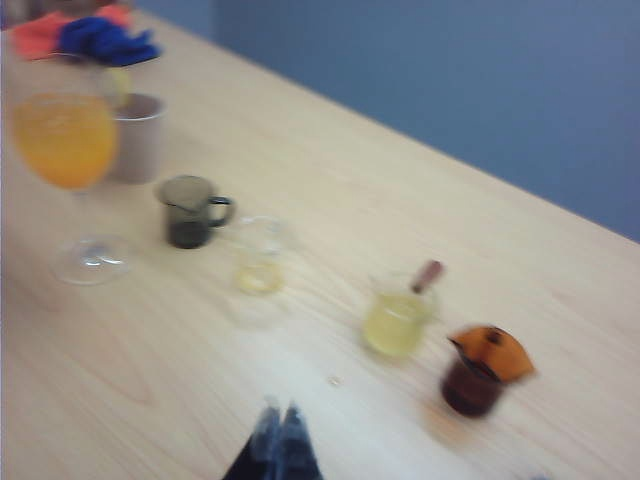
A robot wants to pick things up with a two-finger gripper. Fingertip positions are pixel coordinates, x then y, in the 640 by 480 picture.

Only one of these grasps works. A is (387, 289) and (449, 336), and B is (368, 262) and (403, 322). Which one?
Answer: A

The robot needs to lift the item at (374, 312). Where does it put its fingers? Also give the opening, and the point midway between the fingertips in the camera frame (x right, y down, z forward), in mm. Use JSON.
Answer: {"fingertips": [[391, 294], [436, 346]], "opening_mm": 71, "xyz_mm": [86, 79, 448]}

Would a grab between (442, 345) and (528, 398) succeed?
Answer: Yes

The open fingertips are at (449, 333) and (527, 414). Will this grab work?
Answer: Yes

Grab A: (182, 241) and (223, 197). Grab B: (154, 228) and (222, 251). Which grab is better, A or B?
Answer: A

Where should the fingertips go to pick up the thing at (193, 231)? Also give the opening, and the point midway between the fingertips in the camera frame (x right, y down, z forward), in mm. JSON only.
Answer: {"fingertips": [[149, 208], [216, 229]], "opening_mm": 80, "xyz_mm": [-155, -21, 493]}

